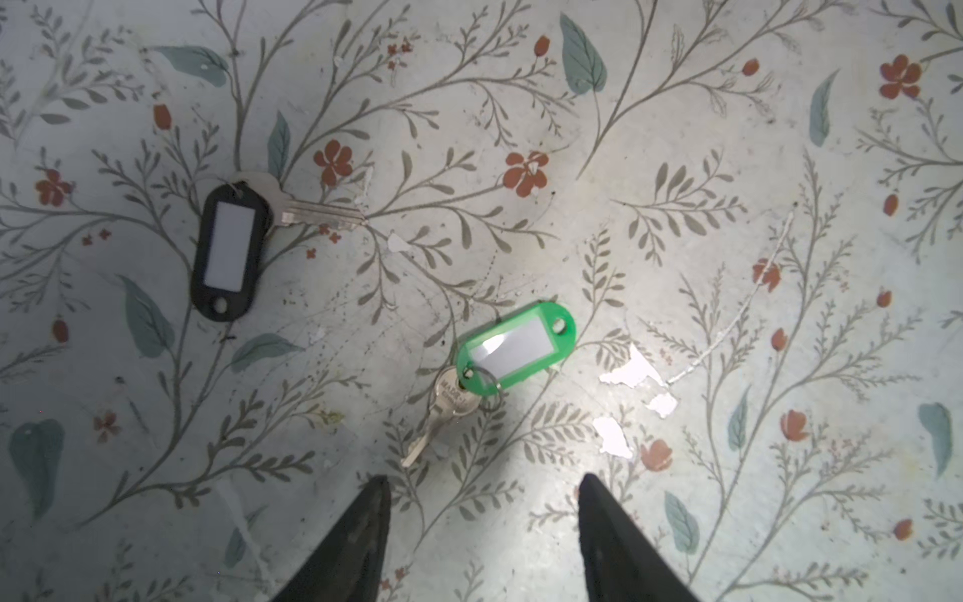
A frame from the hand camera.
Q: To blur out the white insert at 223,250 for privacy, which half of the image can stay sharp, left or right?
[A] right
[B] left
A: [A] right
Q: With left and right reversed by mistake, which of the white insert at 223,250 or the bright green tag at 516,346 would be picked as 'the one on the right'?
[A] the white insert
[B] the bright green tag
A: [A] the white insert
